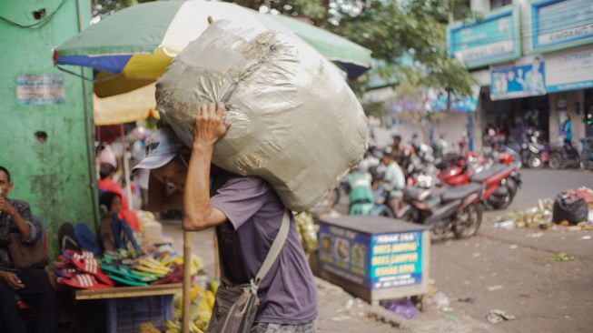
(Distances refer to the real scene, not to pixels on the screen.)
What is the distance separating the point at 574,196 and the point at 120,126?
893 centimetres

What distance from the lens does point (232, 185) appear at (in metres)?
2.02

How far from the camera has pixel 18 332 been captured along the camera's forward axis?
3611 millimetres

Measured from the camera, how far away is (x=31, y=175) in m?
4.41

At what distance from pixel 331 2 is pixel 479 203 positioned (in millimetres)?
3666

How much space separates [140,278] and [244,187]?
218 cm

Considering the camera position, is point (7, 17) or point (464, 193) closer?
point (7, 17)

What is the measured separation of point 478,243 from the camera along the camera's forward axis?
25.8 feet

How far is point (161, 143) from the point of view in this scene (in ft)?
7.08

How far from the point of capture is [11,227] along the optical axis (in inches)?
145

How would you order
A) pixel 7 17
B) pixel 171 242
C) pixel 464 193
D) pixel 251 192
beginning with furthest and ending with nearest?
pixel 464 193
pixel 171 242
pixel 7 17
pixel 251 192

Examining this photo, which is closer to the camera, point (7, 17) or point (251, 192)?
point (251, 192)

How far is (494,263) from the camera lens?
22.0 feet

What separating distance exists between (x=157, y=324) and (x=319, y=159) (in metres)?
2.51

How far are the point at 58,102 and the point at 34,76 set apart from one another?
0.26m

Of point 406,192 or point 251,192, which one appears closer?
point 251,192

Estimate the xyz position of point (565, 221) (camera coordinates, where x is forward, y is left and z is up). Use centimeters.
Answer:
(515, -246, -50)

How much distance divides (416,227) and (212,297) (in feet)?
6.71

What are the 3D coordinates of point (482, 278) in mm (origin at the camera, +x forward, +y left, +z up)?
(6227, -2059, -1240)

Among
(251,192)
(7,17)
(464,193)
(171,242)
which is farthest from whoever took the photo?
(464,193)

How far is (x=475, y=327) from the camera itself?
4723mm

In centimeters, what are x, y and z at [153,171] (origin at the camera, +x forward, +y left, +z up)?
(229, 58, -2)

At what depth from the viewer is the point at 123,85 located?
19.8 feet
